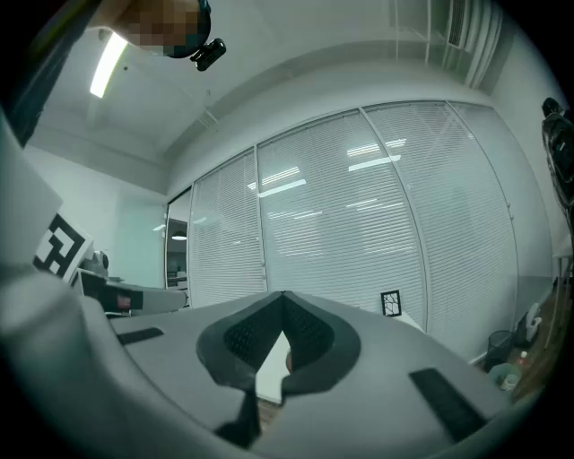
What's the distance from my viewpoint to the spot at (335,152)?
951 millimeters
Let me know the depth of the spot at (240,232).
1164 millimeters
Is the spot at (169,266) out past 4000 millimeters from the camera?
no
